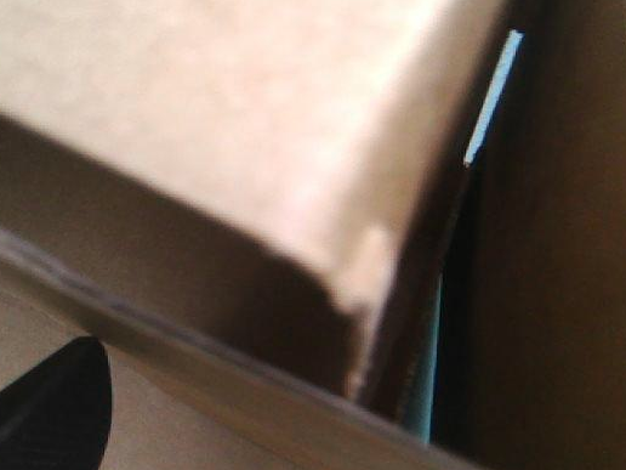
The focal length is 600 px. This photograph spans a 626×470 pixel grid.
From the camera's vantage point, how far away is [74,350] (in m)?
0.109

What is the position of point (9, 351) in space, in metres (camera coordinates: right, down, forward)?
(-0.120, 0.046, 0.235)

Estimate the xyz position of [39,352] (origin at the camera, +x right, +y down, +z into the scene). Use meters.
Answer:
(-0.107, 0.046, 0.234)

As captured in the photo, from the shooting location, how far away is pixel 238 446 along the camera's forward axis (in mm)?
220

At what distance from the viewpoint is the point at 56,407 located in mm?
97

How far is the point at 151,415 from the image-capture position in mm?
224

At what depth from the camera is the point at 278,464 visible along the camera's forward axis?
21.7 centimetres

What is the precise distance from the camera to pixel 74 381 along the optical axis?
0.103 metres

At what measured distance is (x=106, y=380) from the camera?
119mm

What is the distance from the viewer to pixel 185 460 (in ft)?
0.717

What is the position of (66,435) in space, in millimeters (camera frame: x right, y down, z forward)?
(-41, 33, 101)

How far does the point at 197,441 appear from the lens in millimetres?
221
